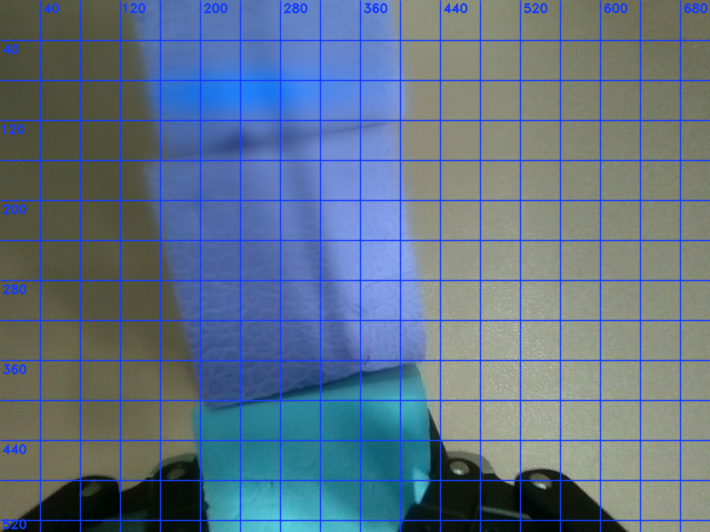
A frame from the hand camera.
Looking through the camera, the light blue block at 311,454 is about 11.5 centimeters away.
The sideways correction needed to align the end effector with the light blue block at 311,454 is 0.2 centimeters to the left.
